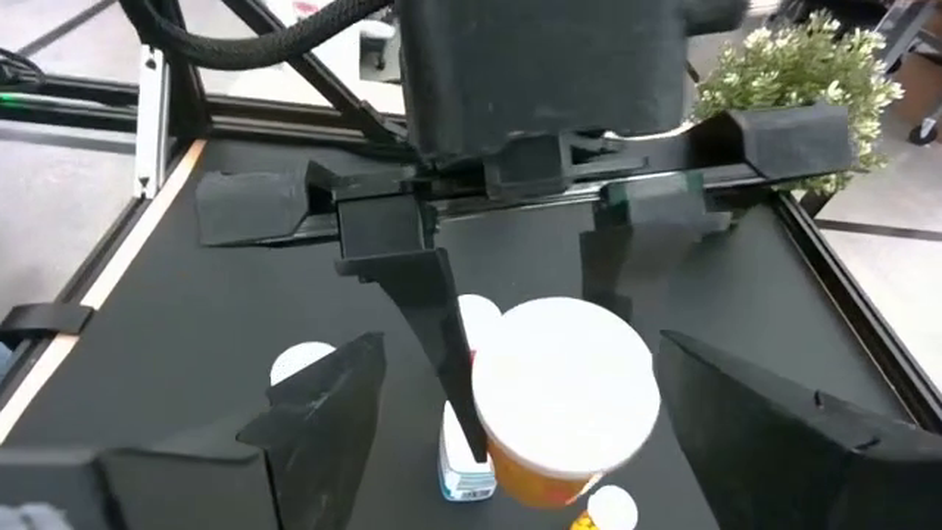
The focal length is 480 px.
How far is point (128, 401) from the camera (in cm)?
33.7
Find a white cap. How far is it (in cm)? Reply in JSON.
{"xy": [567, 396], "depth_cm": 11.1}
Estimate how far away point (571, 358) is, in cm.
11.8
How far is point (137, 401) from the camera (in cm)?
33.8
